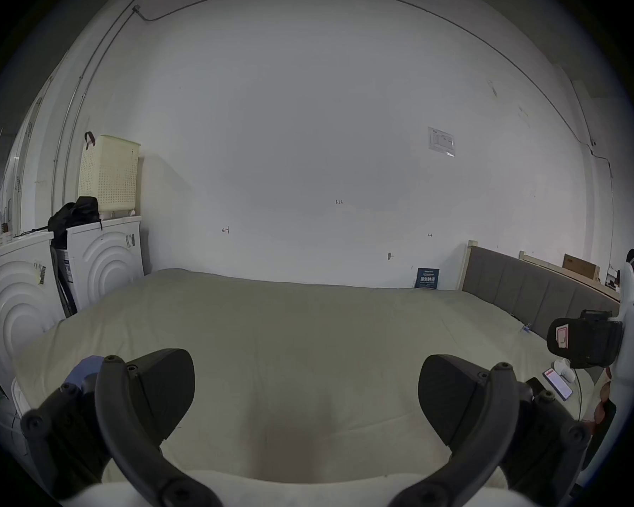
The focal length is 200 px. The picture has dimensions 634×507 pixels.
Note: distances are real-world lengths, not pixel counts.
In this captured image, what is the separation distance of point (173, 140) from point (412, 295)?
1725 millimetres

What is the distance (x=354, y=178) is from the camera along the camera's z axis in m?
1.057

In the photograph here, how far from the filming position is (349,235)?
3.680ft

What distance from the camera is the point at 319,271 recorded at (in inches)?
45.32

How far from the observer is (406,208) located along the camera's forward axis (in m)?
1.108

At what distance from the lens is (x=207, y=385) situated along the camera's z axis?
0.342 m

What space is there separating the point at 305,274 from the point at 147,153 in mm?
1370

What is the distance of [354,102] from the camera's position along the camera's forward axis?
0.955 m

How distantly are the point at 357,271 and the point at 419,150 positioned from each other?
0.855m

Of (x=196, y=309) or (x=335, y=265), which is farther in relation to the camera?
(x=335, y=265)

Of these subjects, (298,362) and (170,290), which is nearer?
(298,362)

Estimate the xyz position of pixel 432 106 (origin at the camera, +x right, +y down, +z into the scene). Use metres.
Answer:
(0.784, -0.990, 0.969)

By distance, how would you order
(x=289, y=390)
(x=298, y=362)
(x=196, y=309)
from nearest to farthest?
(x=289, y=390)
(x=298, y=362)
(x=196, y=309)

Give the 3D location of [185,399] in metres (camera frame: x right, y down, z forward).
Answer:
(-0.055, 0.062, 0.057)

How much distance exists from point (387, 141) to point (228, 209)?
1006mm

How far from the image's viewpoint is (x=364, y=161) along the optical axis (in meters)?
1.038

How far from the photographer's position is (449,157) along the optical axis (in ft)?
3.440

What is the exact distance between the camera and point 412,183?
1.077 metres

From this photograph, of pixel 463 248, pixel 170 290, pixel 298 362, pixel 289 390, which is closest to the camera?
pixel 289 390

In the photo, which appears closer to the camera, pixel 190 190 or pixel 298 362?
pixel 298 362

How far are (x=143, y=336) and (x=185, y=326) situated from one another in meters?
0.150

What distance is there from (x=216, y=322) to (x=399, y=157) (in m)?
1.236

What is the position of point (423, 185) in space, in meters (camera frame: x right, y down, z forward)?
(0.655, -0.421, 1.082)
